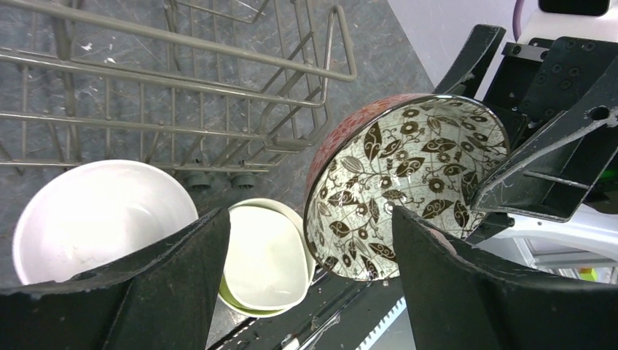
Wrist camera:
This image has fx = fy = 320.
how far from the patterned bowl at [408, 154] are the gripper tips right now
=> About 0.088 meters from the patterned bowl at [408, 154].
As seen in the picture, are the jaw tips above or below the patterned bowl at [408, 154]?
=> The jaw tips appear below the patterned bowl at [408, 154] in the picture.
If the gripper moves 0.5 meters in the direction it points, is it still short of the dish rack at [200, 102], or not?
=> no
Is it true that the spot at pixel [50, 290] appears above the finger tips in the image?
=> No.
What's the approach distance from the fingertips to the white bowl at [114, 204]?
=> The white bowl at [114, 204] is 0.062 meters ahead.
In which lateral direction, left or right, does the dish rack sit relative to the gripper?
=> Left for the dish rack.
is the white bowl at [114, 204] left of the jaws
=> yes
